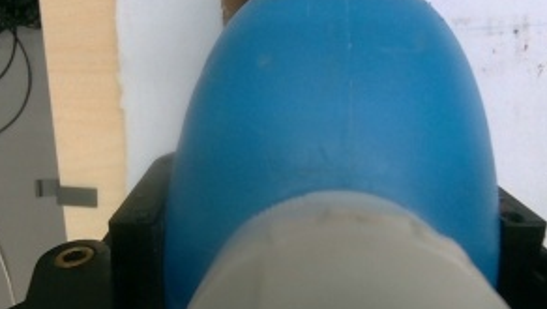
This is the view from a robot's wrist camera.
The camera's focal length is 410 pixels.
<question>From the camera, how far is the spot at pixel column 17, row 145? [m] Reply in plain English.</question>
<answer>About 1.126 m from the camera.</answer>
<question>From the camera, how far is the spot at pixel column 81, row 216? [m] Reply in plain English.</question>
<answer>About 0.439 m from the camera.</answer>
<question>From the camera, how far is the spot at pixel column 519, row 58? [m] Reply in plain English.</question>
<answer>About 0.352 m from the camera.</answer>
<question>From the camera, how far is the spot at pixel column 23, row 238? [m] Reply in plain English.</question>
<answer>About 1.174 m from the camera.</answer>
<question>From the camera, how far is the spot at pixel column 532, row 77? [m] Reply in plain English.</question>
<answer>About 0.355 m from the camera.</answer>
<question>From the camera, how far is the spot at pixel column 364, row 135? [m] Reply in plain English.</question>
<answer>About 0.080 m from the camera.</answer>
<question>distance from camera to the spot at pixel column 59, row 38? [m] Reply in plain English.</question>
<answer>It's 0.401 m away.</answer>
